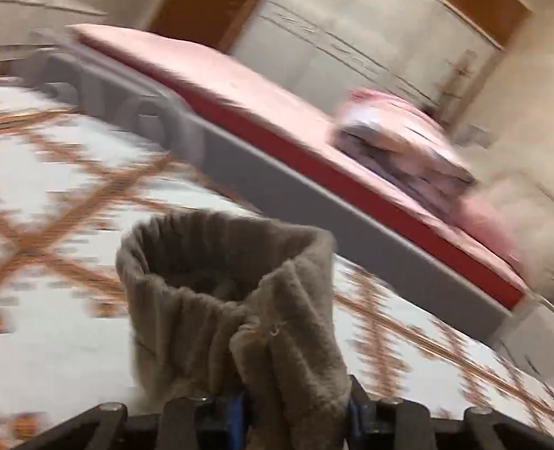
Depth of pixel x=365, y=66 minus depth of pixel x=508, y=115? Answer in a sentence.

The gap is 0.7 m.

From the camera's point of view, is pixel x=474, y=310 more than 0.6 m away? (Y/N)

Y

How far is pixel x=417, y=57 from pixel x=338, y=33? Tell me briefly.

Approximately 0.8 m.

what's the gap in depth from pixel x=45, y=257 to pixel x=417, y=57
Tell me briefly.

Looks like 3.2 m.

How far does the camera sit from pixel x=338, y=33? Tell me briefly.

Close to 3.5 m.

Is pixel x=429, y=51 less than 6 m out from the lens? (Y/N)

Y

